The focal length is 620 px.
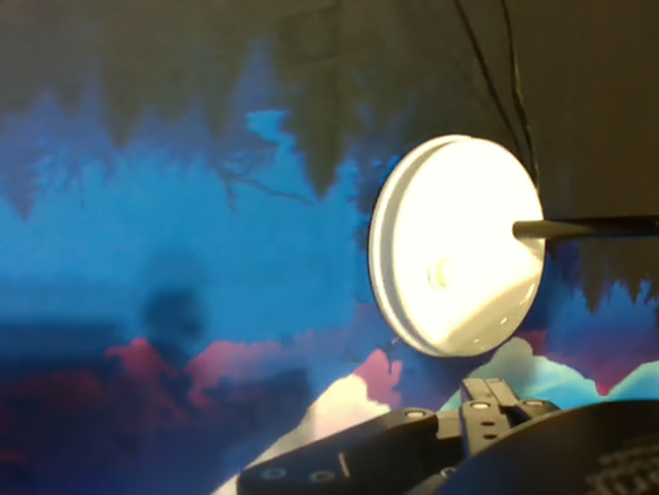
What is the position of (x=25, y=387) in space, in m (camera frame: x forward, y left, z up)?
(0.272, 0.127, -0.058)

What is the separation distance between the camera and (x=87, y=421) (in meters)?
0.286

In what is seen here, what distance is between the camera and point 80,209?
281 mm

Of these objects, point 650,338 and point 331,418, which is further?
point 650,338

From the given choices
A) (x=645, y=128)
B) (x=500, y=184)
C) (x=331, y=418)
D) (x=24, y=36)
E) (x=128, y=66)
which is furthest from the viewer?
(x=645, y=128)

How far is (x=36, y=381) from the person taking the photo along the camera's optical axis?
27.5 cm

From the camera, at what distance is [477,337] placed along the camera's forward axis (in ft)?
1.297

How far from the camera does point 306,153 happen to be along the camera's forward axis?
344mm

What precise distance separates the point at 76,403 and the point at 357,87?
219mm

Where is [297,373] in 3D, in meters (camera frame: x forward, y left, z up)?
(0.347, 0.018, -0.070)

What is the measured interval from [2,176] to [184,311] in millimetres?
97

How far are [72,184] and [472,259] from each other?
8.99 inches

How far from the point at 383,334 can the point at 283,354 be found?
7.0cm

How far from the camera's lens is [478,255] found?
0.386 meters

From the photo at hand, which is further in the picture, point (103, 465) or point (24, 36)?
point (103, 465)

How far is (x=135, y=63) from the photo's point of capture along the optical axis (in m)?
0.291

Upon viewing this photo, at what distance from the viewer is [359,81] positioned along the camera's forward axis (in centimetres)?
36.1

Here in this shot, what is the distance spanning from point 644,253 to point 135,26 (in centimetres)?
46.7

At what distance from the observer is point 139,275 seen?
29.7 centimetres

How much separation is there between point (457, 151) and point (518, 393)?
197mm

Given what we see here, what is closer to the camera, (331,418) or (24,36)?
(24,36)

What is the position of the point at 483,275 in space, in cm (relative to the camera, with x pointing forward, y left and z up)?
(39.0, -9.9, -1.8)

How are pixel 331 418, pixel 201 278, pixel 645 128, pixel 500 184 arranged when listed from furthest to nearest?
1. pixel 645 128
2. pixel 500 184
3. pixel 331 418
4. pixel 201 278
